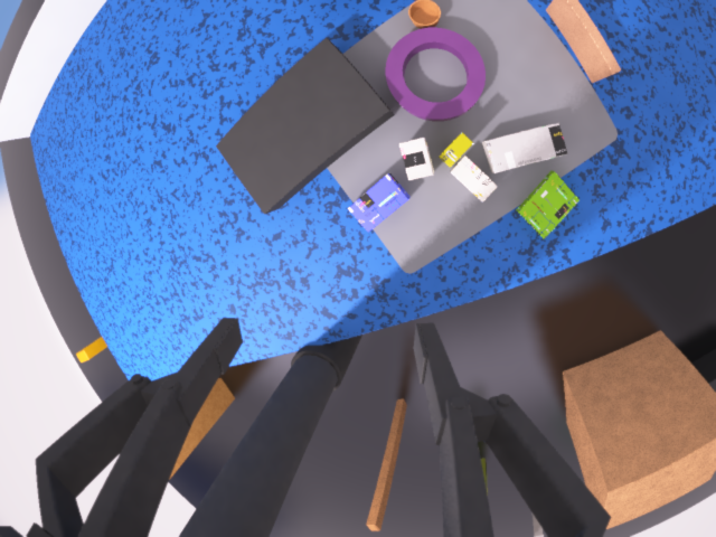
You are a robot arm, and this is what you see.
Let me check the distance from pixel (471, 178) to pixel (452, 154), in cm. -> 5
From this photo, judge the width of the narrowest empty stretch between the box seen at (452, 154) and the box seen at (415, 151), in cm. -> 1
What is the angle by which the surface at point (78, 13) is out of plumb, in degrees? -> 0
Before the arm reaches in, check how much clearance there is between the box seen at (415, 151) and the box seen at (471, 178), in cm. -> 2
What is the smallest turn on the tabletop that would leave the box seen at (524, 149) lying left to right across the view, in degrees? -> 20
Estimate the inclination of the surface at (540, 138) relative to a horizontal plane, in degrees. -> 0
